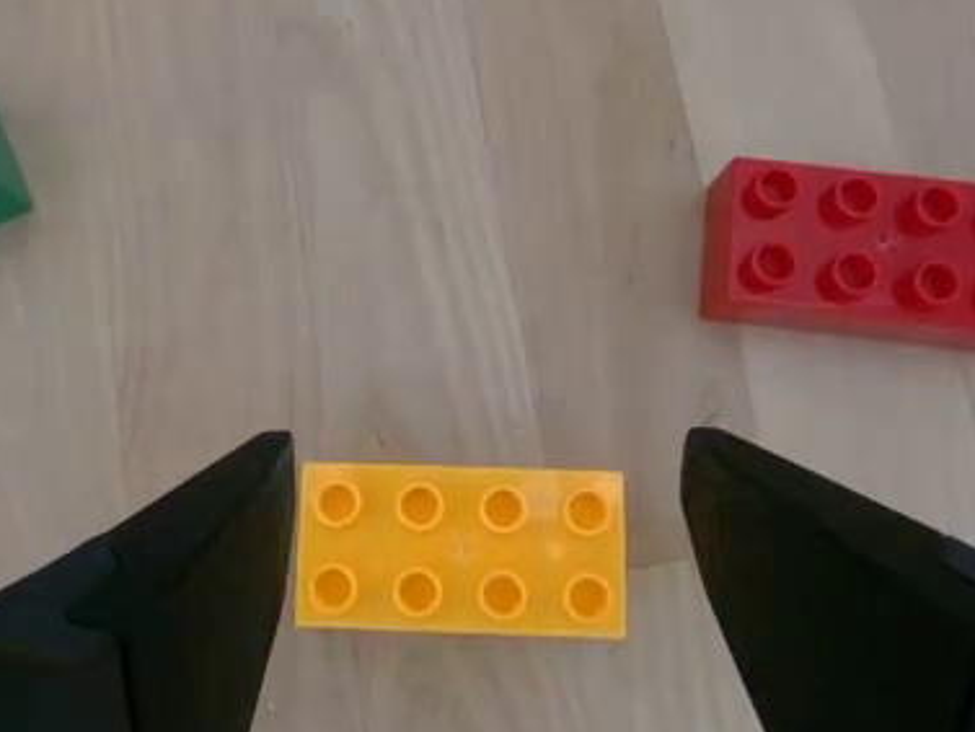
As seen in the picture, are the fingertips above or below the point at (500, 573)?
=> above
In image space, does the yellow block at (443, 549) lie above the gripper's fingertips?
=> no
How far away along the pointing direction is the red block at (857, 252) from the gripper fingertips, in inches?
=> 2.5 inches
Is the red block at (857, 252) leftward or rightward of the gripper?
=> right
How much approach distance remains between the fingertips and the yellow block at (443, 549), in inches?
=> 1.5 inches
